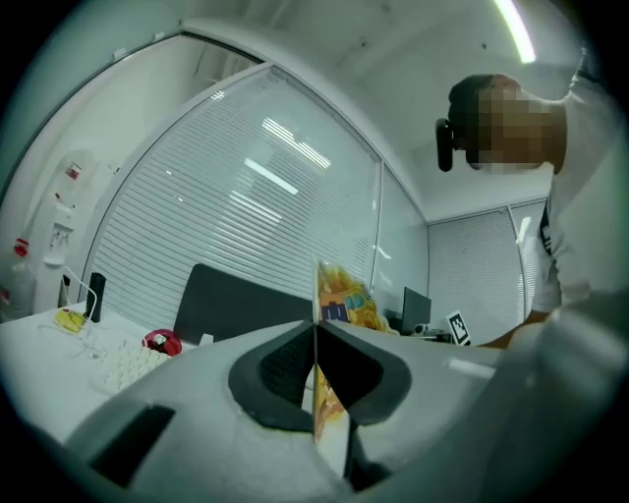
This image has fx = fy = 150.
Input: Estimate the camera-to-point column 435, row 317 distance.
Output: ~53.3 inches
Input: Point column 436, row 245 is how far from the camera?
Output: ~65.3 inches
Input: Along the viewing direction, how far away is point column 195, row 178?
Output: ~16.3 inches
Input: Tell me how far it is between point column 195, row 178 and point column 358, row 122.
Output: ~56.5 inches
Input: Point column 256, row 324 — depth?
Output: ~17.4 inches
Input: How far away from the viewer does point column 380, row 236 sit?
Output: ~40.0 inches
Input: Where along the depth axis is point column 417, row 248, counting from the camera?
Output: ~57.5 inches
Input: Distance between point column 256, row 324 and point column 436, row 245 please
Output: ~87.8 inches
